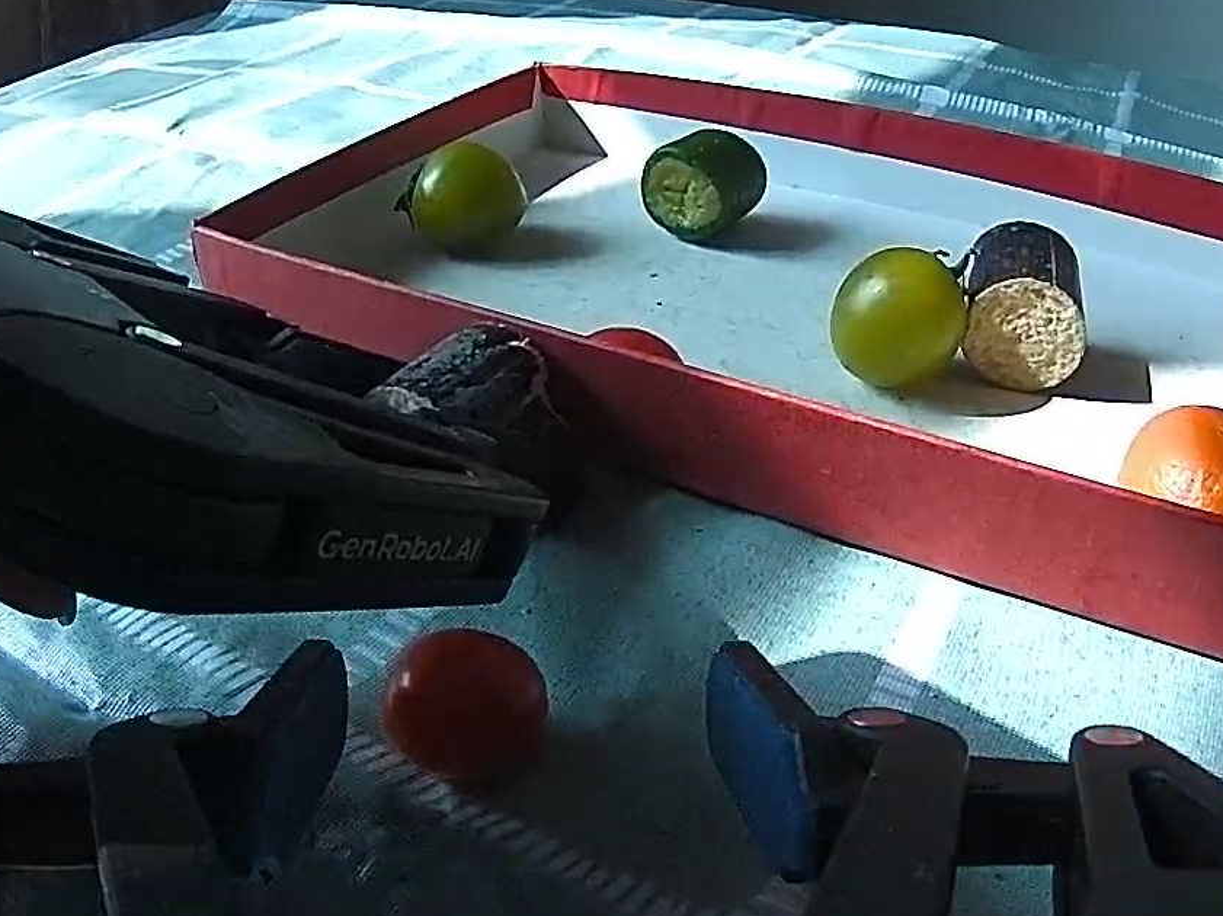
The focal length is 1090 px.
Query: Moving from the small red tomato near [461, 705] to the dark cut cylinder near [1027, 319], does the horizontal pixel coordinate increase?
1: yes
2: no
Result: 1
Query: If this photo were printed on thin paper and viewed through the back against a light, would the orange near [1196, 455] appear to the right or left of the small red tomato near [461, 705]?
1: left
2: right
Result: 1
